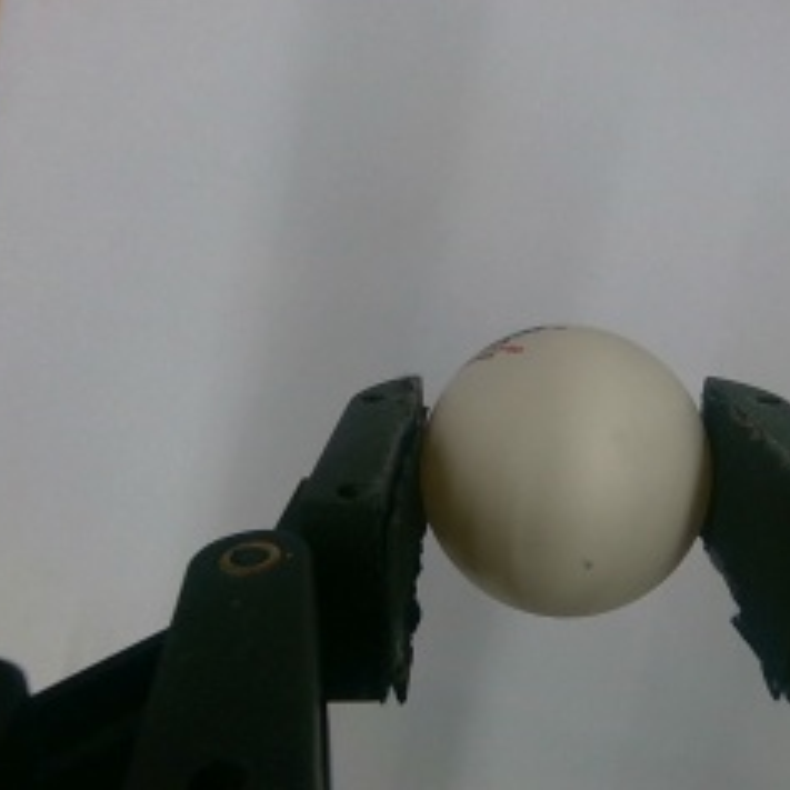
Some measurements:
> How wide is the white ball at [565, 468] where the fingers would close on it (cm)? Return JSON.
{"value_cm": 3.5}
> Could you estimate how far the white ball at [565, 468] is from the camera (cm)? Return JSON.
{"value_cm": 7.9}
